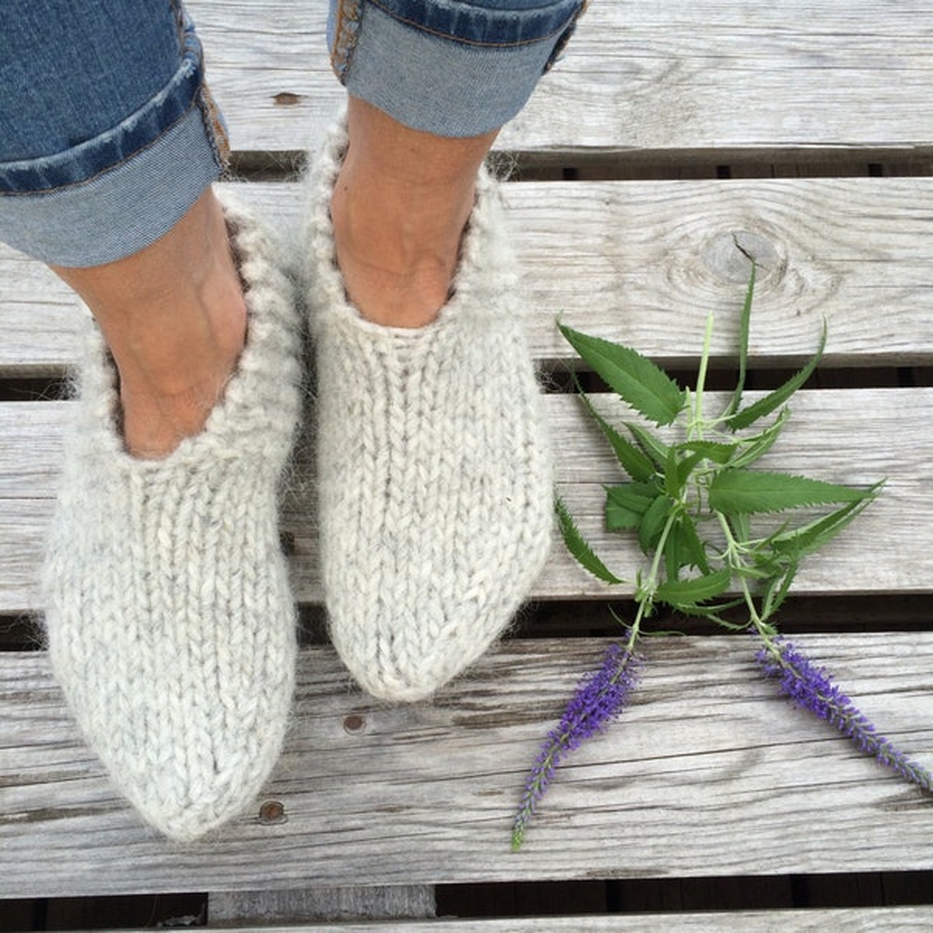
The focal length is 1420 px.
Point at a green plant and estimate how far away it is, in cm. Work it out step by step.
Position in the image: (703, 538)
Edge pixels: (521, 842), (754, 268)
Size in the image = √((754 - 521)² + (842 - 268)²) = 619 px
Real size ≈ 26.5 cm
Distance = focal length × real size / size in the image = 1420 × 26.5 / 619 = 60.8 cm
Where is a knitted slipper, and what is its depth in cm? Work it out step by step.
Position in the image: (184, 574)
Edge pixels: (156, 826), (226, 196)
Size in the image = √((226 - 156)² + (826 - 196)²) = 634 px
Real size ≈ 24.7 cm
Distance = focal length × real size / size in the image = 1420 × 24.7 / 634 = 55.3 cm
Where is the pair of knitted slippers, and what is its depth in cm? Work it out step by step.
Position in the image: (218, 546)
Edge pixels: (100, 751), (510, 254)
Size in the image = √((510 - 100)² + (751 - 254)²) = 644 px
Real size ≈ 25.5 cm
Distance = focal length × real size / size in the image = 1420 × 25.5 / 644 = 56.2 cm
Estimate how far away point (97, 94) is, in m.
0.399
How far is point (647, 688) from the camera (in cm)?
61.9
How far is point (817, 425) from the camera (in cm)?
65.4
